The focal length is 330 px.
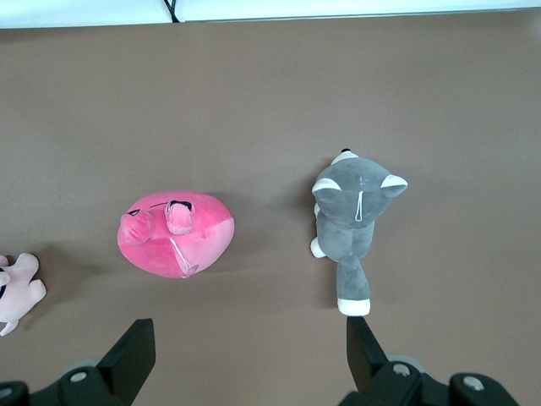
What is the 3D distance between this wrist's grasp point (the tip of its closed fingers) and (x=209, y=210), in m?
0.369

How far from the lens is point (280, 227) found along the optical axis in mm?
635

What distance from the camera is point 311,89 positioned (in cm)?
62.9

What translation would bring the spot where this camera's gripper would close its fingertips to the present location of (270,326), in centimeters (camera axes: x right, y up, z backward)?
(0.8, -18.0, -47.5)

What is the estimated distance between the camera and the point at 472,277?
640 millimetres

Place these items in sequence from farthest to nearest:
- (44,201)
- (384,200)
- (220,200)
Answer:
(44,201) → (220,200) → (384,200)

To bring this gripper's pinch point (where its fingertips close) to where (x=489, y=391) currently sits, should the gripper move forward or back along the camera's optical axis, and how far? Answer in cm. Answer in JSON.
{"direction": "back", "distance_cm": 7.2}

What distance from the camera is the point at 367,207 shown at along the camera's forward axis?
1.606 ft

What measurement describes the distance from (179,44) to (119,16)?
118 millimetres

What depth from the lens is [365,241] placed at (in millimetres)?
551

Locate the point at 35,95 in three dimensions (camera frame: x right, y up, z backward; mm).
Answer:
(-456, 211, -624)

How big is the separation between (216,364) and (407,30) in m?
0.749

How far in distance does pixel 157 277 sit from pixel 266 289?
21.3 centimetres

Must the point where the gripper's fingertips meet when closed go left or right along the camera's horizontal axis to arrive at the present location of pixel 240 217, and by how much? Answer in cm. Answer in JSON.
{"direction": "left", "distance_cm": 5.1}

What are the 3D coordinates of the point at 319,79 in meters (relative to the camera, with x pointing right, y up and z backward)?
(0.091, 0.240, -0.629)

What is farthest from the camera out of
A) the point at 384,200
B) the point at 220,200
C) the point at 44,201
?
the point at 44,201

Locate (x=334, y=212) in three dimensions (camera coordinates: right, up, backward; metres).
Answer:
(0.095, -0.013, -0.505)

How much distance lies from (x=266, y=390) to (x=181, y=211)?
42.4 centimetres

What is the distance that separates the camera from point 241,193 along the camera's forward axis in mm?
632

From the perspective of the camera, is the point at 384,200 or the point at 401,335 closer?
the point at 384,200

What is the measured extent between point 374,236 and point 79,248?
0.576 metres

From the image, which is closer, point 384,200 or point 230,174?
point 384,200

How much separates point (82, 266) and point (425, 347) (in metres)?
0.692

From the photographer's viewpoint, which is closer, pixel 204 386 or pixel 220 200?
pixel 220 200

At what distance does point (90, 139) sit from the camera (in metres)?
0.627

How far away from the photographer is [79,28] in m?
0.623

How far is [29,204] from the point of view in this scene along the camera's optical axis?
628 millimetres
